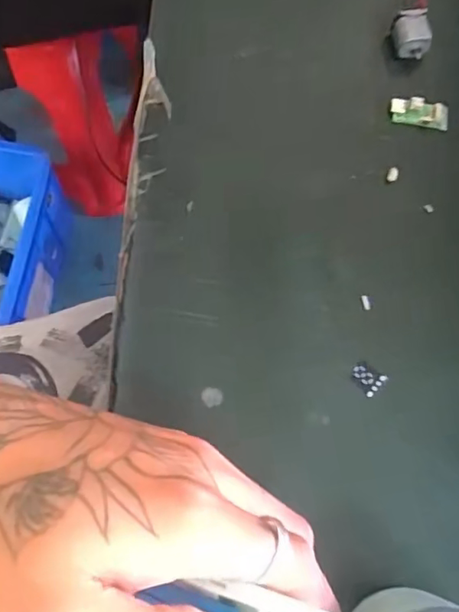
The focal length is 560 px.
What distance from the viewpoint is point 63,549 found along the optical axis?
6.08 inches

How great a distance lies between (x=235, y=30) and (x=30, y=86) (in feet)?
1.491

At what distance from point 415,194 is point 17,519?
24.1cm

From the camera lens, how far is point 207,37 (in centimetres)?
38.6

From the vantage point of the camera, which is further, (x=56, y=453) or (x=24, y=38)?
(x=24, y=38)

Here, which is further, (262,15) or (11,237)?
(11,237)

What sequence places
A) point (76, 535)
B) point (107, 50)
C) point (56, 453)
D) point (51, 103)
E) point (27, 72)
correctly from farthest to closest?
point (107, 50)
point (51, 103)
point (27, 72)
point (56, 453)
point (76, 535)

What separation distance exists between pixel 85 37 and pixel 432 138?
1.993ft

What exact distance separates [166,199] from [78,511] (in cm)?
17.0

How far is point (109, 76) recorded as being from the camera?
110.8 centimetres

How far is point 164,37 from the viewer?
14.98 inches

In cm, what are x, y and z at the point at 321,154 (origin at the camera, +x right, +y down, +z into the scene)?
(5.0, -8.2, 30.2)

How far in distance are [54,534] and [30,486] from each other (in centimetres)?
1.8

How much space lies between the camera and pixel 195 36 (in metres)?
0.384

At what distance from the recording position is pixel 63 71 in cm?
76.2

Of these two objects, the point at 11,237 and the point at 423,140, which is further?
the point at 11,237

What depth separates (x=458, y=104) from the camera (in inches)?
12.36

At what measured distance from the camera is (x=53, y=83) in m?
0.758

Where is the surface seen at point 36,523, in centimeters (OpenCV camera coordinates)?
(-5.5, 6.2, 15.7)

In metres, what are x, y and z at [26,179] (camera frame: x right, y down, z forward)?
(-0.333, -0.207, 0.902)

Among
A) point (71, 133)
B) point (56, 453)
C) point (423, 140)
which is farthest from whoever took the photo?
point (71, 133)

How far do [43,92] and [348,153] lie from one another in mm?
600

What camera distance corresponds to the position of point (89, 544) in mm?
156
